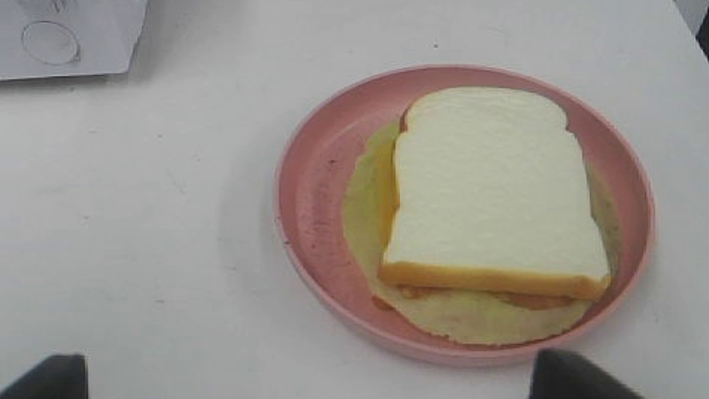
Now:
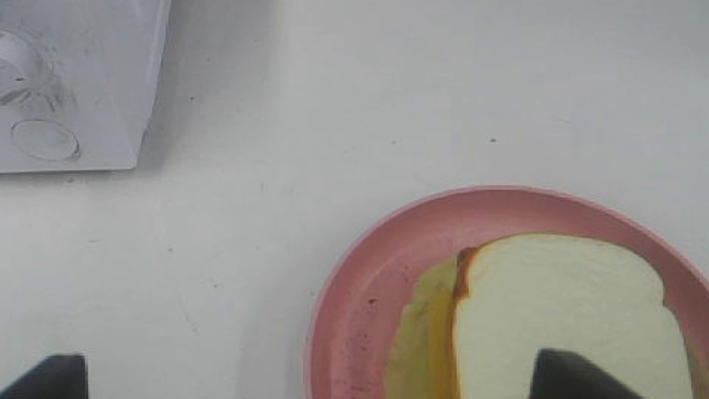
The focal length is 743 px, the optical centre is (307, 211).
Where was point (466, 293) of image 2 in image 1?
[405, 129]
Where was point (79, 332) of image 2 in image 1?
[84, 198]
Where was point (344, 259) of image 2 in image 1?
[305, 119]
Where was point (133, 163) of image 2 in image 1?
[126, 66]
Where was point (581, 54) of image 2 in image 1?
out of view
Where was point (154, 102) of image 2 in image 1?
[143, 30]
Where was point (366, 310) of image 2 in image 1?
[326, 165]
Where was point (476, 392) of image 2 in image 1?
[412, 193]
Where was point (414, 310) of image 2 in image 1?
[365, 157]
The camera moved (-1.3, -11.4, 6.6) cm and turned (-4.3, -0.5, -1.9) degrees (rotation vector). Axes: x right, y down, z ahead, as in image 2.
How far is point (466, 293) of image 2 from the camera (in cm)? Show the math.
Match in image 1: (405, 129)
Lens distortion: small
With the camera's turn undone = (405, 129) rotated by (4.3, 0.5, 1.9) degrees = (416, 75)
Shift in y = 75 − 293 = -218 px
Pixels from centre = 75 − 211 = -136 px
Depth = (focal length × move down − pixels from centre × move ahead) ÷ shift = (743 × (-11.4) − (-136) × 6.6) ÷ (-218) = (-8470.2 − (-897.6)) ÷ (-218) = -7572.6 ÷ (-218) = 34.7 cm
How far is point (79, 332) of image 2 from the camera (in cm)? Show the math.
Match in image 1: (84, 198)
Lens distortion: small
With the camera's turn undone = (84, 198) rotated by (4.3, 0.5, 1.9) degrees = (92, 135)
Shift in y = 135 − 332 = -197 px
Pixels from centre = 135 − 211 = -76 px
Depth = (focal length × move down − pixels from centre × move ahead) ÷ shift = (743 × (-11.4) − (-76) × 6.6) ÷ (-197) = (-8470.2 − (-501.6)) ÷ (-197) = -7968.6 ÷ (-197) = 40.4 cm
